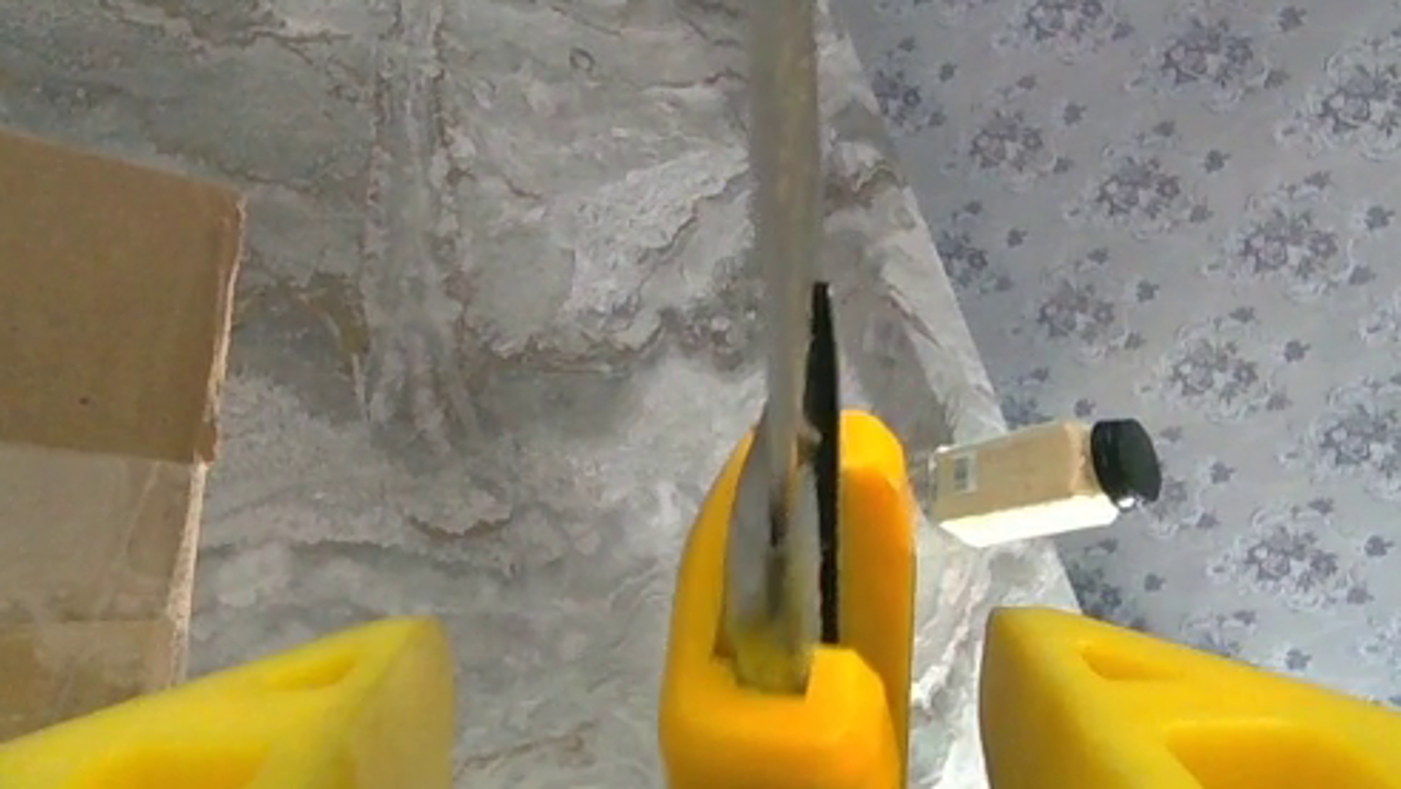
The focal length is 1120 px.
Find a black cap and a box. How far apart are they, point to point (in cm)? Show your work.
Black cap: pixel (1126, 465), depth ≈ 51.2 cm
Box: pixel (1, 309), depth ≈ 14.5 cm
Difference across the image ≈ 30.3 cm
Depth difference = 51.2 − 14.5 = 36.7 cm
Straight-line distance = √(difference across the image² + depth difference²) = √(30.3² + 36.7²) = 47.6 cm
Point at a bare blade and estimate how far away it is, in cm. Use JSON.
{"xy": [773, 556], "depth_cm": 6.3}
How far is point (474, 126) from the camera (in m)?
0.440
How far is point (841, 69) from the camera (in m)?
0.655
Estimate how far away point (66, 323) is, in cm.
15.0
